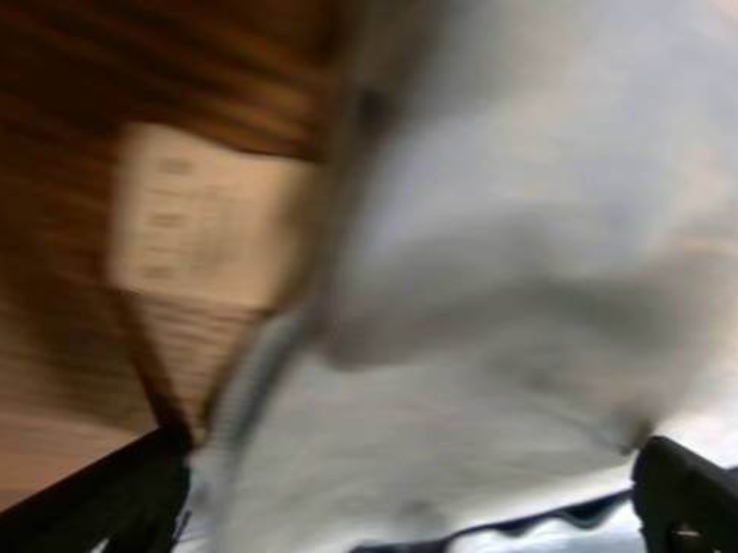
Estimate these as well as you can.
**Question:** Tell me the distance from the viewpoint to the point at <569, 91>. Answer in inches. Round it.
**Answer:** 3 inches

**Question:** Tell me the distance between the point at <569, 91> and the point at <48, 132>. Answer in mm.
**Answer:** 70 millimetres

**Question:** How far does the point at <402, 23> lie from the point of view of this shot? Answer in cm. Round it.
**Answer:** 6 centimetres

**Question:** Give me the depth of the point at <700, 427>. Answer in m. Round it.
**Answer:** 0.12 metres

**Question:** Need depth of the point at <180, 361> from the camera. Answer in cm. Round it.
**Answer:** 9 centimetres

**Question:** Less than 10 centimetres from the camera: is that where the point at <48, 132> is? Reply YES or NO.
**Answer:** YES

